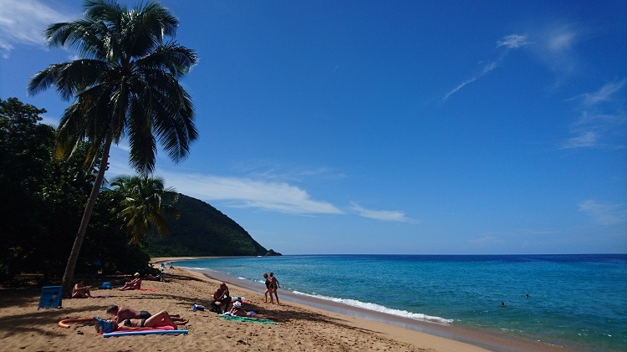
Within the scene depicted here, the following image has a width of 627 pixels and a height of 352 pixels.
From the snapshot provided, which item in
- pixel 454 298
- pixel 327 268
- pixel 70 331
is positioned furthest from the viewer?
pixel 327 268

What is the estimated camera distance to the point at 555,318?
15789 mm

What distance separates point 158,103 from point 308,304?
504 inches

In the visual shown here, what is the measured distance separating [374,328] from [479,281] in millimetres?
30551

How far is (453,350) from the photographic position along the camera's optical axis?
10055mm

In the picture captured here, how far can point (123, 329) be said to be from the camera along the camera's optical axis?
24.2 ft

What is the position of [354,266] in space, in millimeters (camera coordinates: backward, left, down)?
(-75812, -9258, 20199)

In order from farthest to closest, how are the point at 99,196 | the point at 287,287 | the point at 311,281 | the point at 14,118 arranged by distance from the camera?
the point at 311,281 → the point at 287,287 → the point at 99,196 → the point at 14,118

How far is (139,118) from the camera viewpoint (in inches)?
507

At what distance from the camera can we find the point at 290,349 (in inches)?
288

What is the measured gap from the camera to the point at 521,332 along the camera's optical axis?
12977mm

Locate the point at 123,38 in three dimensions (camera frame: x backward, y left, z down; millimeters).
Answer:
(-12367, 6941, -5034)

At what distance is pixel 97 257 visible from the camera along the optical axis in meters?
19.1

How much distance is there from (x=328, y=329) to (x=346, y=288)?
18.9 m

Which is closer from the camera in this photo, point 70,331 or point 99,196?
point 70,331

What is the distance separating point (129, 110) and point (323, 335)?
10756 millimetres

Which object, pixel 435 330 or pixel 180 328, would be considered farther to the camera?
pixel 435 330

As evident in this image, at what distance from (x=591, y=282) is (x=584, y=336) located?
33.6 m

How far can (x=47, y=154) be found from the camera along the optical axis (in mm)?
15758

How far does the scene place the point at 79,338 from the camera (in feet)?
22.4

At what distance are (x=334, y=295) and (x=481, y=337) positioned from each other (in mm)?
12676

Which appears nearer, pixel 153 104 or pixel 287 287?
pixel 153 104

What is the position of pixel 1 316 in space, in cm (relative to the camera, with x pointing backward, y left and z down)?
(-893, 823, 370)
